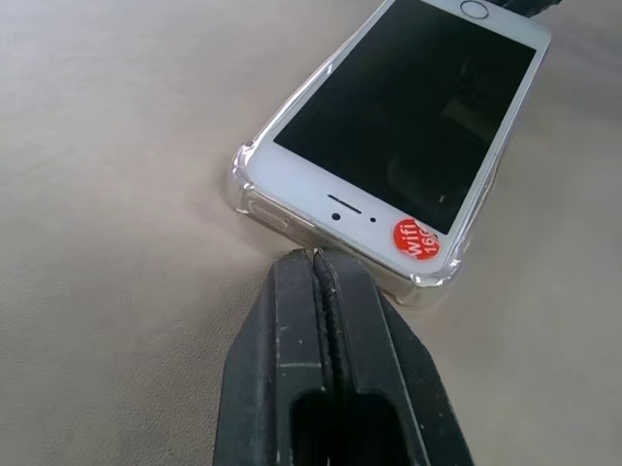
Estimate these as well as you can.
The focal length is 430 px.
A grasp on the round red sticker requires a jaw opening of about 1.1 cm.
